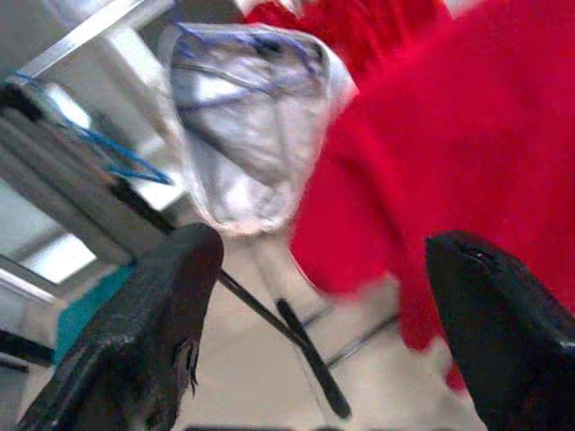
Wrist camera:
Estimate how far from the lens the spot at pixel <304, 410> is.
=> 36.5 inches.
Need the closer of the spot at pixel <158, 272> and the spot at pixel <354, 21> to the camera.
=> The spot at pixel <158, 272>.
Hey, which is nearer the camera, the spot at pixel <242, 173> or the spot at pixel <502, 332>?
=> The spot at pixel <502, 332>.
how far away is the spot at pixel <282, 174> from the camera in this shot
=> 26.8 inches.
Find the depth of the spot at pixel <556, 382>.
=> 2.4 inches.
